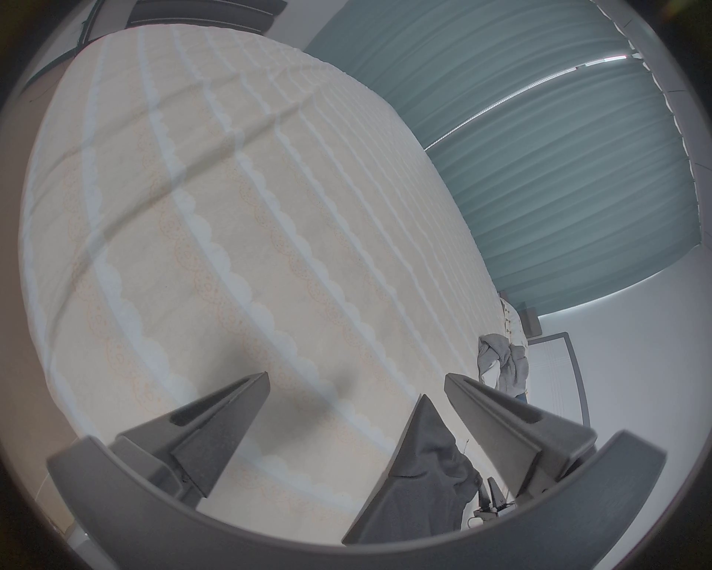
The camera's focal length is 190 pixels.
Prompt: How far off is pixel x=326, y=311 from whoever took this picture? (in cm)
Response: 18.3 cm

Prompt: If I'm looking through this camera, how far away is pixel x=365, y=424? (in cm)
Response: 17.1 cm

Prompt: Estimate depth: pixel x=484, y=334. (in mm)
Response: 582 mm

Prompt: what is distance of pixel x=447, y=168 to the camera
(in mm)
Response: 1216 mm

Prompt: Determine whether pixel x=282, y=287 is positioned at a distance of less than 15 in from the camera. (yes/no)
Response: yes

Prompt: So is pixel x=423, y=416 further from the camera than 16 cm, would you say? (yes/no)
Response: yes

